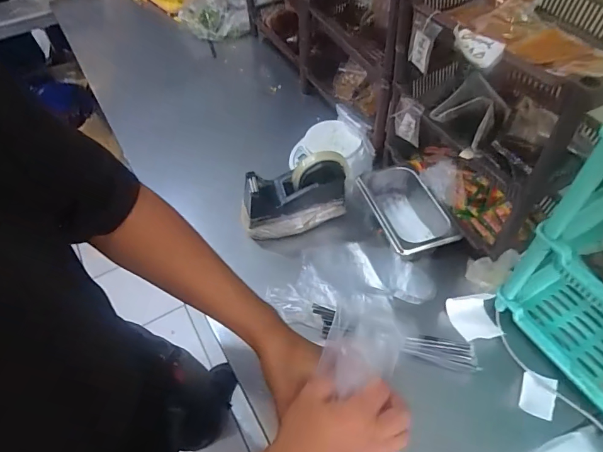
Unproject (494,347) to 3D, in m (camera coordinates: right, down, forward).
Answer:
(0.259, 0.164, 0.561)

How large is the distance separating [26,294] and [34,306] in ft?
0.064

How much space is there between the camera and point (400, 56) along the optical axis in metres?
0.666

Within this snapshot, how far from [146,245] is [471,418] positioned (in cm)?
43.6

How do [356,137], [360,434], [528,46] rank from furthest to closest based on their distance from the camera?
[356,137] → [528,46] → [360,434]

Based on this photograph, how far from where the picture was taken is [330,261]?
0.671 m

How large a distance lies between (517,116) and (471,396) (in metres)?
0.371

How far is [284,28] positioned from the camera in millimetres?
1030

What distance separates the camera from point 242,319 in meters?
0.453

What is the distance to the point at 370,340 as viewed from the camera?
575mm

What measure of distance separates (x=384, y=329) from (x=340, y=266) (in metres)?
0.125

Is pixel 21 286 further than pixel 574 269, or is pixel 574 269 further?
pixel 21 286

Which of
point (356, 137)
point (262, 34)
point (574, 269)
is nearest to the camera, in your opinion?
point (574, 269)

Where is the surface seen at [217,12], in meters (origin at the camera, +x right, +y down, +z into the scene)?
(-0.225, -0.573, 1.117)

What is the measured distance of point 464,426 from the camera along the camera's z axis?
50.7 cm

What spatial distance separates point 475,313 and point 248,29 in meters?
0.945

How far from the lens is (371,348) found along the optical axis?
0.572m

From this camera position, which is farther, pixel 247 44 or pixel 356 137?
pixel 247 44

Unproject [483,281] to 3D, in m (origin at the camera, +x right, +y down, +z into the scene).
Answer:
(0.265, 0.081, 0.605)

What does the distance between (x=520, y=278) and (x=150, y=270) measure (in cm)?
46.3

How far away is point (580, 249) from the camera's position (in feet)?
1.580

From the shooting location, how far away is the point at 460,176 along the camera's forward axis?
700 millimetres
